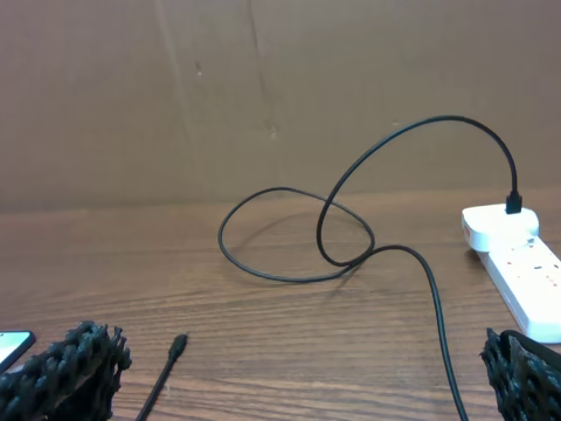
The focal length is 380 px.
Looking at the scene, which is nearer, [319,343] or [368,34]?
[319,343]

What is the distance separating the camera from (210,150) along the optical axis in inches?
25.56

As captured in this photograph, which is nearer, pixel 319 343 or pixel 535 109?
pixel 319 343

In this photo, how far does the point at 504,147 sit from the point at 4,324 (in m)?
0.62

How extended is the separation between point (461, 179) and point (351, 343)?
0.36m

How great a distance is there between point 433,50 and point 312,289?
358 millimetres

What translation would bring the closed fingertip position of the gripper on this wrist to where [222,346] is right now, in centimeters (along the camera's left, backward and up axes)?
(6.0, -26.1, -9.1)

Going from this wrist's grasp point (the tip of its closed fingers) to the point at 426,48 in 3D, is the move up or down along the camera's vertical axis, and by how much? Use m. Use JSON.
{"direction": "up", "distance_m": 0.254}

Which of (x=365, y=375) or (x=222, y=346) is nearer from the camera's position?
(x=365, y=375)

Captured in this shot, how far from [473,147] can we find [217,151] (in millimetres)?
405

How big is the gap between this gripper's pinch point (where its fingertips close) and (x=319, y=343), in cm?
25.8

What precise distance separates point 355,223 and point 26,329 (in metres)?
0.41

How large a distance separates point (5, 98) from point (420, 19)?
71.4 centimetres

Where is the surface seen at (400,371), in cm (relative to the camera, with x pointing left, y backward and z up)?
(-9.5, -29.4, -12.8)

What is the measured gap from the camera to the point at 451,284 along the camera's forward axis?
1.224 feet

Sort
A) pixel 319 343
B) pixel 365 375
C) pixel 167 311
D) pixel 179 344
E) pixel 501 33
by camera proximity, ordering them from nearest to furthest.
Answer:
pixel 365 375 → pixel 319 343 → pixel 179 344 → pixel 167 311 → pixel 501 33

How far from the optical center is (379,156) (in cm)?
57.9

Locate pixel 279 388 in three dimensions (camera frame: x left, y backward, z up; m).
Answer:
(0.000, -0.302, -0.142)

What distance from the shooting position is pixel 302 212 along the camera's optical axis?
58.8cm

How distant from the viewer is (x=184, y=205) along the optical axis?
2.284ft

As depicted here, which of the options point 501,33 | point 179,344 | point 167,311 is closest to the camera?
point 179,344

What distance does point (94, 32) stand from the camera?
61.1 cm

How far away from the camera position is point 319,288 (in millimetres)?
409

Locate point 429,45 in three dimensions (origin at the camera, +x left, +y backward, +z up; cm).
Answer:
(-20.2, -49.5, 22.4)

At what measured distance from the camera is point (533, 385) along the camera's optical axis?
0.245ft

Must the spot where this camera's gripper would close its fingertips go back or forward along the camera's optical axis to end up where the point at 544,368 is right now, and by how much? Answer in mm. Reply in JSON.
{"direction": "back", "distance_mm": 24}

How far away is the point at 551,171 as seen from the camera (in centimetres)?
52.3
